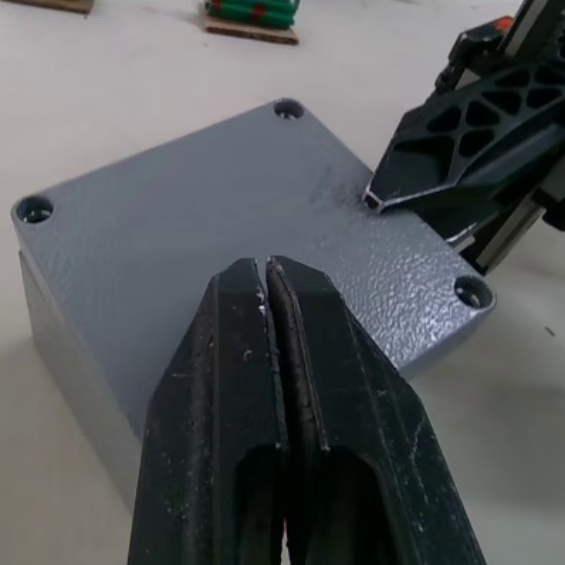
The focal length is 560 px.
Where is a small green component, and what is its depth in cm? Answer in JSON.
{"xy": [239, 4], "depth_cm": 28.1}
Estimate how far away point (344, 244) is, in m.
0.119
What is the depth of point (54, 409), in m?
0.141
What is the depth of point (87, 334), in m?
0.101
